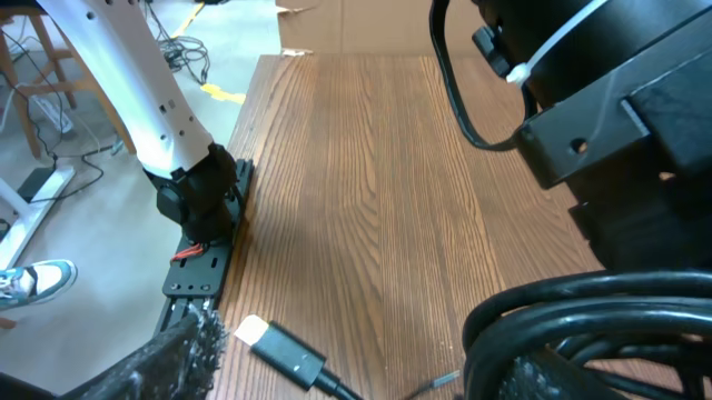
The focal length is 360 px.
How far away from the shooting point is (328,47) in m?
0.87

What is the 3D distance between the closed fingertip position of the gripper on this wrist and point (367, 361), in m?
0.35

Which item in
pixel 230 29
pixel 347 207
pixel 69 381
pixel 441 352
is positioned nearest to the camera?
pixel 441 352

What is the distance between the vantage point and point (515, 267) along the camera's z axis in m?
0.49

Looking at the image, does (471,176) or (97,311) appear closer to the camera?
(471,176)

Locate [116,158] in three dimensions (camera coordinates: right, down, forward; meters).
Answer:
(-1.144, -0.192, 1.732)

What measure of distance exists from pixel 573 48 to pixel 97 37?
1.058 feet

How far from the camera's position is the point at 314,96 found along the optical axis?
2.487 feet

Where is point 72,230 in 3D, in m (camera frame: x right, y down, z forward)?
(-1.135, 0.132, 1.449)

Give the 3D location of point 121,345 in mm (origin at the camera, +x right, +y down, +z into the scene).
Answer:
(-745, 474, 1153)

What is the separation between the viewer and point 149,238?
1429mm

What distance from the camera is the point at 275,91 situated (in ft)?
2.52

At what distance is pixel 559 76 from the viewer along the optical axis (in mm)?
88

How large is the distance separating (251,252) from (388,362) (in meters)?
0.23

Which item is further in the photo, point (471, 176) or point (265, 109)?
point (265, 109)

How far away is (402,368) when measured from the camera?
404 millimetres

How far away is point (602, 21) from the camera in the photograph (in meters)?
0.08

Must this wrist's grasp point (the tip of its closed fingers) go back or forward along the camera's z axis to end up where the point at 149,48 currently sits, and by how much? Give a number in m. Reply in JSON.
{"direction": "forward", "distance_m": 0.210}

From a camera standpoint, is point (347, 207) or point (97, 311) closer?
point (347, 207)

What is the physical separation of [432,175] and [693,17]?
546mm

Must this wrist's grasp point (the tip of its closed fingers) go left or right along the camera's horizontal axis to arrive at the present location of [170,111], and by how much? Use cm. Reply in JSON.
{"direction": "left", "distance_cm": 17.1}

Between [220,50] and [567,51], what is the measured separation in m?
2.80

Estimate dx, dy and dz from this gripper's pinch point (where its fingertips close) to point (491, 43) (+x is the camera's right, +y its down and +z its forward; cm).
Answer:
(4.2, -8.2, 1.5)

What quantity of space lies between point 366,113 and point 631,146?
2.244ft

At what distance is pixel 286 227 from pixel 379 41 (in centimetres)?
55.3

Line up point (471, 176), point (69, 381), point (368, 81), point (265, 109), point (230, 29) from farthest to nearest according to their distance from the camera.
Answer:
point (230, 29)
point (69, 381)
point (368, 81)
point (265, 109)
point (471, 176)

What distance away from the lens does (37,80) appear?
5.684 ft
